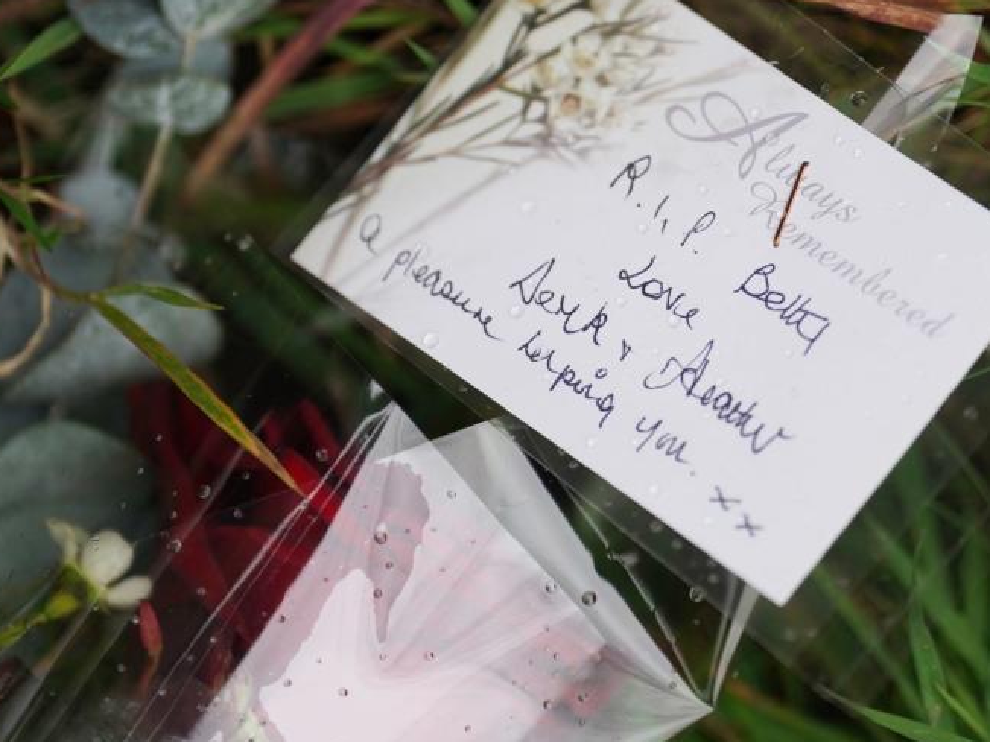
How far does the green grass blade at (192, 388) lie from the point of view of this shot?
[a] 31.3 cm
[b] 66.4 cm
[a]
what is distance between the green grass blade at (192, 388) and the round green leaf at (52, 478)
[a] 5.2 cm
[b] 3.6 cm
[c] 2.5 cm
[b]
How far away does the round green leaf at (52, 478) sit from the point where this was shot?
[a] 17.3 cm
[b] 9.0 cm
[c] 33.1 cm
[c]
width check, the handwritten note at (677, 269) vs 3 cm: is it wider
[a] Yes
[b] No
[a]
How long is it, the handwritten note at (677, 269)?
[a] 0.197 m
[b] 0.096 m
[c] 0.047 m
[b]
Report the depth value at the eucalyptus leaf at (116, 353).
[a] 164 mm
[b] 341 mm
[b]
